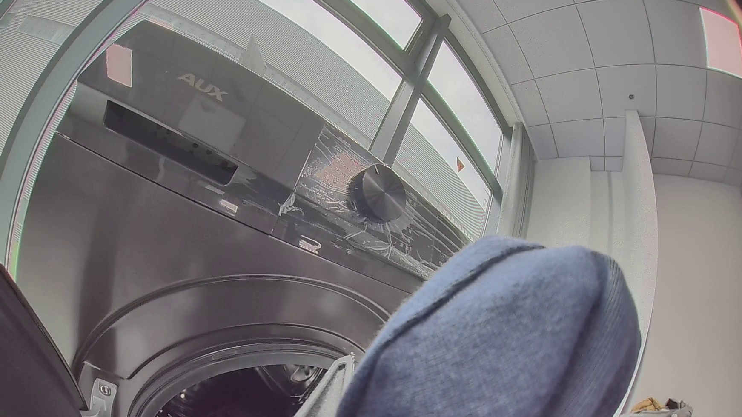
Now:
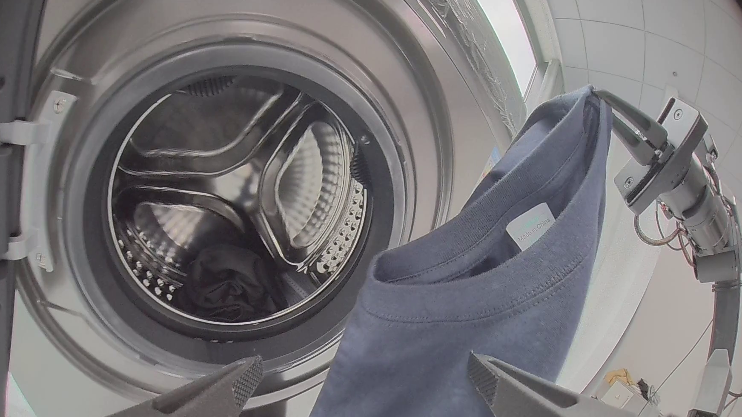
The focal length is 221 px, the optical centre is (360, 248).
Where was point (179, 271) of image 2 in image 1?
[194, 410]
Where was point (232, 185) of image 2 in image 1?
hidden
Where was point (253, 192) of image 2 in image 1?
hidden
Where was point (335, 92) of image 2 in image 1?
[304, 363]
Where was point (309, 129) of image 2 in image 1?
hidden
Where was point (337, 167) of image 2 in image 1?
hidden
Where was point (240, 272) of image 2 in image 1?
out of view
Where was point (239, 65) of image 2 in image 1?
[232, 370]
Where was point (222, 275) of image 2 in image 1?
out of view
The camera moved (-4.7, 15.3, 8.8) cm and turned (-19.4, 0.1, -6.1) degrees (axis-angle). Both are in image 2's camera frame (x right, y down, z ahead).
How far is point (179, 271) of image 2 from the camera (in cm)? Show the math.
Match in image 1: (194, 410)
Lens distortion: too large to triangulate
Depth ≈ 39.3 cm
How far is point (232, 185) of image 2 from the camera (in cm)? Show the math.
Match in image 1: hidden, so can't triangulate
Depth ≈ 37.2 cm
